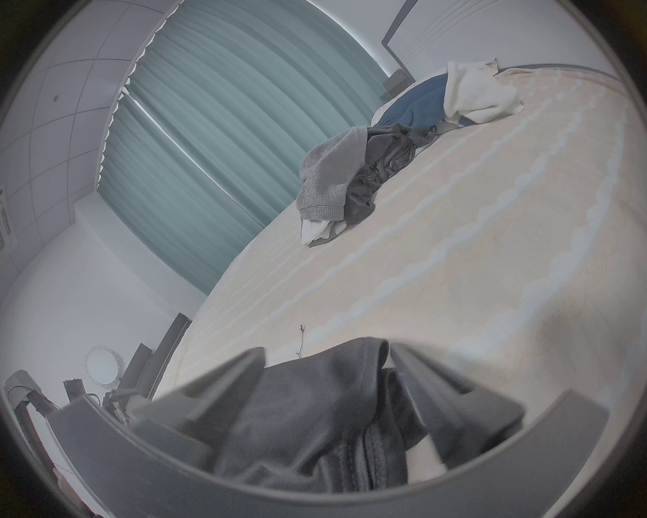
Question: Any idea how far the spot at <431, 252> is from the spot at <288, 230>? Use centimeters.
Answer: Approx. 51.8 cm

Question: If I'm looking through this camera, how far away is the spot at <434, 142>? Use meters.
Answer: Approx. 0.272 m

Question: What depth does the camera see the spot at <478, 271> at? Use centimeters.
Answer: Approx. 9.6 cm

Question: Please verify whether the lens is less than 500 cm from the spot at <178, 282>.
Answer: Yes

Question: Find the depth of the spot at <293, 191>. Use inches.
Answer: Approx. 59.0 in

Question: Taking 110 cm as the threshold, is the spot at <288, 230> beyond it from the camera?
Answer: No

